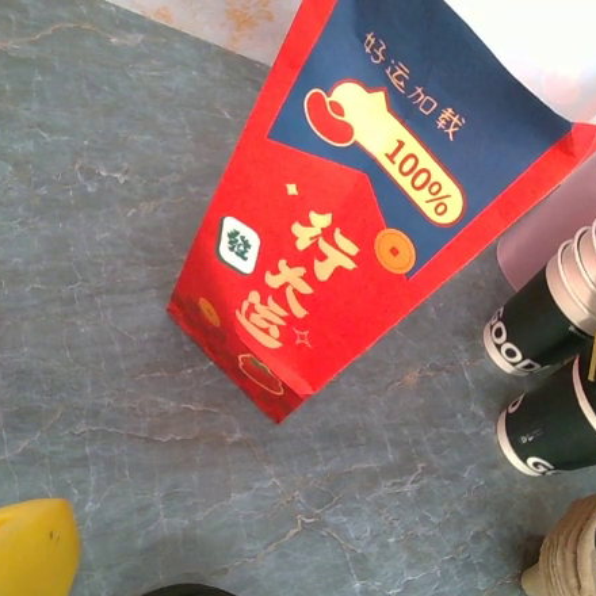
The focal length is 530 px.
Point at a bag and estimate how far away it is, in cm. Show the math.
Position in the image: (360, 203)
Edges: (272, 69), (452, 274)
Size in the image = √((452 - 272)² + (274 - 69)²) = 273 px
Physical size ≈ 10.9 cm
Depth = focal length · physical size / size in the image = 530 · 10.9 / 273 = 21.2 cm
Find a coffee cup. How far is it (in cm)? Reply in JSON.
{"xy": [570, 423], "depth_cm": 37.2}
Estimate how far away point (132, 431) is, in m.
0.317
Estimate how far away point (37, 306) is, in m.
0.329
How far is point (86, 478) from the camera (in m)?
0.294
